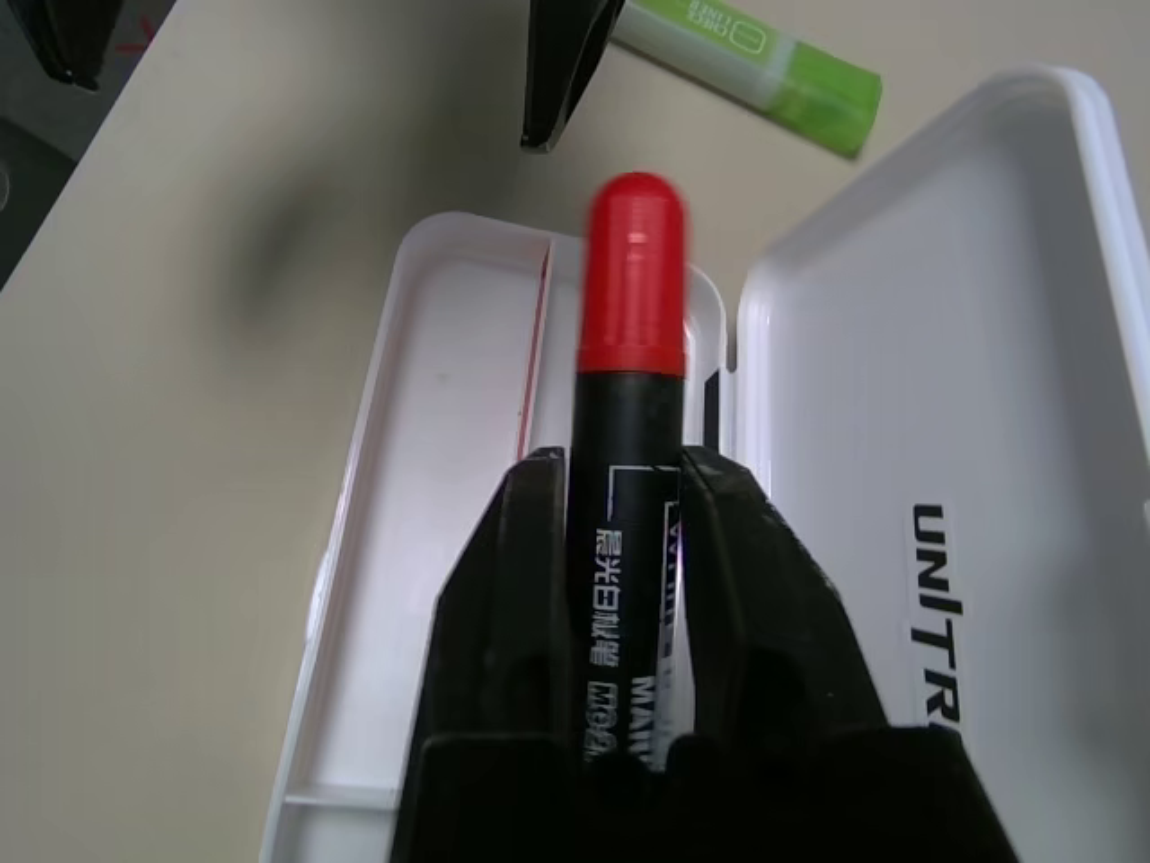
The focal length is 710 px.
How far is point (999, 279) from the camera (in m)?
0.119
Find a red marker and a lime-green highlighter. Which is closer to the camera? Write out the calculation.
Red marker: pixel (633, 270), depth ≈ 11.6 cm
Lime-green highlighter: pixel (744, 63), depth ≈ 22.5 cm
Compare the depths: 11.6 < 22.5
Answer: red marker
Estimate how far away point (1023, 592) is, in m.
0.104
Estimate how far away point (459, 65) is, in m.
0.211
